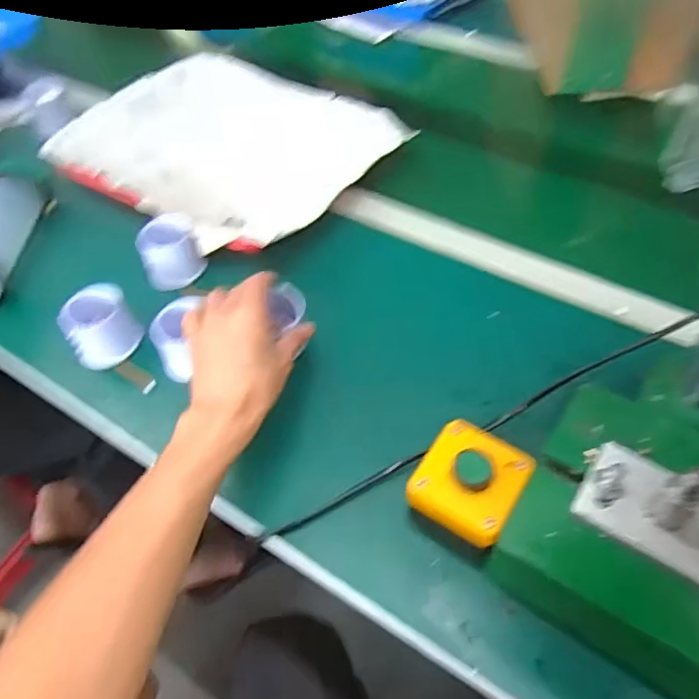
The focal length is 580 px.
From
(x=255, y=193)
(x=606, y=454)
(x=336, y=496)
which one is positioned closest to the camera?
(x=606, y=454)

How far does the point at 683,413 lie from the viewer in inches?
17.27

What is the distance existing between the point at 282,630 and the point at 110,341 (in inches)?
13.82

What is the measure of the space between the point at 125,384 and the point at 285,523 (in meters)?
0.203

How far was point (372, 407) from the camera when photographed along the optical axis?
1.730 feet

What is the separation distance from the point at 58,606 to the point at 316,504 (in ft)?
0.705

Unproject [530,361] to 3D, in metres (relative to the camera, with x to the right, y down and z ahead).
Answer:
(0.162, 0.011, 0.518)

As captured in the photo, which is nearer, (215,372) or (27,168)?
(215,372)

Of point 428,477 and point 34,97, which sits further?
point 34,97

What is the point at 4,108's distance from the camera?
791 mm

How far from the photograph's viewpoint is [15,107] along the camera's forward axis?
80.4cm

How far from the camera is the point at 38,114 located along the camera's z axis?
0.754 meters

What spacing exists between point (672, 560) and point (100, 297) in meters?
0.507

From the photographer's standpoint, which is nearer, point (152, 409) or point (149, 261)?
point (152, 409)

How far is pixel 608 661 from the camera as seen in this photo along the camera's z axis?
386 millimetres

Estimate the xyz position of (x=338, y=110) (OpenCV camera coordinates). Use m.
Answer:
(-0.014, -0.302, 0.730)

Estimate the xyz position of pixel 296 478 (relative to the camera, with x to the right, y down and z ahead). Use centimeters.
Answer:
(-4.4, 10.9, 48.8)

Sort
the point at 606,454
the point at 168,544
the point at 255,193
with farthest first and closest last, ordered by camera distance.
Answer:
the point at 255,193 > the point at 606,454 > the point at 168,544

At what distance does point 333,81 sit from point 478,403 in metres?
0.844

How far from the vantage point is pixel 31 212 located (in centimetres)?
65.0

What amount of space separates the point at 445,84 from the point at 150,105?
22.84 inches

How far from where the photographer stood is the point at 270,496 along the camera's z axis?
478mm

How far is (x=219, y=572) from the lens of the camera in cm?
107.6
